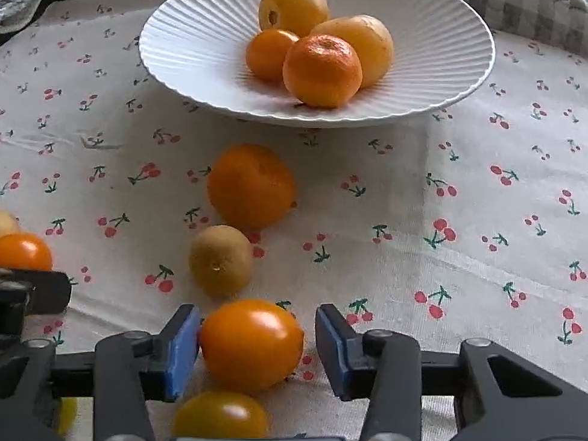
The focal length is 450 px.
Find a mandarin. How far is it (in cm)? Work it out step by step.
Pixel: (252, 186)
Edge pixels: (225, 150), (275, 224)
Span in pixels = √((275 − 225)² + (224 − 150)²) = 89 px
Actual span ≈ 3.9 cm
Distance from the camera = focal length × actual span / span in pixels = 450 × 3.9 / 89 = 19.7 cm
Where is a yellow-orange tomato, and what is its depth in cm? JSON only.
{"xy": [221, 416], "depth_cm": 12.8}
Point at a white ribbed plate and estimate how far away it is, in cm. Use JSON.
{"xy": [188, 54], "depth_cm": 25.7}
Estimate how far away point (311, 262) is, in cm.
19.1
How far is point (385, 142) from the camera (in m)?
0.234
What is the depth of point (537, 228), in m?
0.196
